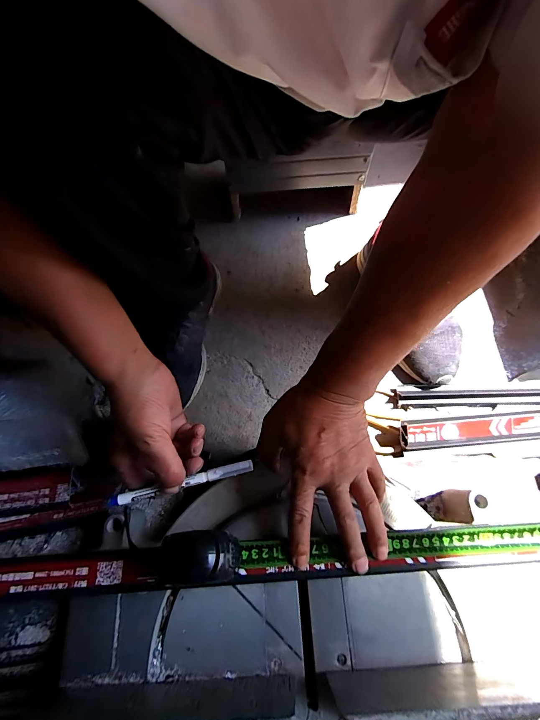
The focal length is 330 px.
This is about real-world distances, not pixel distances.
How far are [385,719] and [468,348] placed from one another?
475 mm

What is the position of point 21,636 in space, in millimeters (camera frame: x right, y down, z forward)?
(-262, 291, 343)

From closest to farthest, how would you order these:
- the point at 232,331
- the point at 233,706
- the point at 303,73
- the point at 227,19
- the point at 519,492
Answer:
the point at 227,19 → the point at 303,73 → the point at 233,706 → the point at 519,492 → the point at 232,331

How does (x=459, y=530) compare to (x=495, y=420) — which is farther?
(x=495, y=420)

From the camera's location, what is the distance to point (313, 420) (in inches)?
12.28

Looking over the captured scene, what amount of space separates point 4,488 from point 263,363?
0.391 metres

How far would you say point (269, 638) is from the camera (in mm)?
316

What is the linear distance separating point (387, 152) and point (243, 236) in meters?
0.403

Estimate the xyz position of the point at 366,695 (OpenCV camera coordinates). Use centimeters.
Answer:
(8.0, 27.7, 26.9)

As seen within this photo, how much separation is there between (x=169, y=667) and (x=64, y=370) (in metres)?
0.362

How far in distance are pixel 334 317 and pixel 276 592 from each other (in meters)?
0.401

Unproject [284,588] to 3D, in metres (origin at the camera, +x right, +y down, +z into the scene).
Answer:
(0.015, 0.232, 0.332)

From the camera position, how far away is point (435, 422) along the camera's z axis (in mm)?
447

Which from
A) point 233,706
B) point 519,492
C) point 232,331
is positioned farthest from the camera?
point 232,331

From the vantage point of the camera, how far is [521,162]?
0.194 m

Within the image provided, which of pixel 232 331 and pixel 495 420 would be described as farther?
pixel 232 331

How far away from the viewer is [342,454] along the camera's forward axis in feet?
1.037

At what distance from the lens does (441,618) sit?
319mm

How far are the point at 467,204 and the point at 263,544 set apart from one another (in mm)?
337

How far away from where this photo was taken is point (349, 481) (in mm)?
315

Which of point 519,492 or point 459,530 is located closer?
point 459,530

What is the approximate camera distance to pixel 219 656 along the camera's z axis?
314mm

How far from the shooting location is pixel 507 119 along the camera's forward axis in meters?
0.198
